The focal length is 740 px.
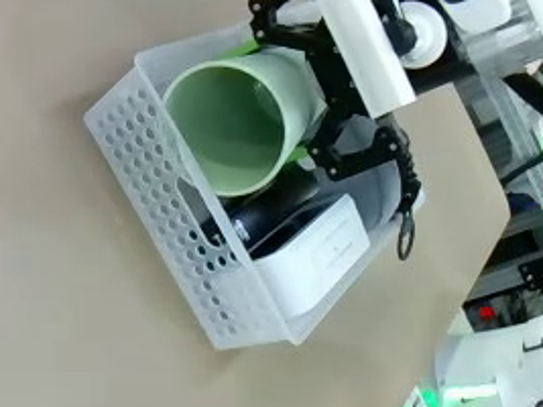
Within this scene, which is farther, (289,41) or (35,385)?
(289,41)

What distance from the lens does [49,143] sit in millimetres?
470

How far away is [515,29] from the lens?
1.390ft

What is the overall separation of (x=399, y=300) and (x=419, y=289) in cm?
5.1

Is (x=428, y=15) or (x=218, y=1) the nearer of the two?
(x=428, y=15)

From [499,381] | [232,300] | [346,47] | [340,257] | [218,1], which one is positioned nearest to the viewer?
[346,47]

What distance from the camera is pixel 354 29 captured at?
386 millimetres

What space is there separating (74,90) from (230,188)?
0.134m

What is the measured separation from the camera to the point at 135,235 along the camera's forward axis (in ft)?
1.643

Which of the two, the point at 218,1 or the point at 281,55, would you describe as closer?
the point at 281,55

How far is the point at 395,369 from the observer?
0.699 metres

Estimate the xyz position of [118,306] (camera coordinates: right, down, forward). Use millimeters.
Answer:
(-98, 65, 466)

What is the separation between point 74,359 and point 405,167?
0.329 metres

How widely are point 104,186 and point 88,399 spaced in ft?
0.485

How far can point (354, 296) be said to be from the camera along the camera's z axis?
68.4 cm

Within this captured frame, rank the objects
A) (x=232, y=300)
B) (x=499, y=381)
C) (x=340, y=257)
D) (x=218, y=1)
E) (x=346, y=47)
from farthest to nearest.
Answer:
(x=499, y=381) > (x=218, y=1) > (x=340, y=257) > (x=232, y=300) > (x=346, y=47)

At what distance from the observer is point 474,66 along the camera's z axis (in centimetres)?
44.9

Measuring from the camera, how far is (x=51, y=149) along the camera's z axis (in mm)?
470

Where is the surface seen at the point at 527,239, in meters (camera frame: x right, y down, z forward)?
(0.691, 0.080, 1.915)

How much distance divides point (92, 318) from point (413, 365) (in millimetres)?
390

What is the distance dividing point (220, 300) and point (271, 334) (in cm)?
4.2

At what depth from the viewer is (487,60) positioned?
0.443m

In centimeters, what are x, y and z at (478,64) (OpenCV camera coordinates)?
(12.9, -8.9, 44.7)
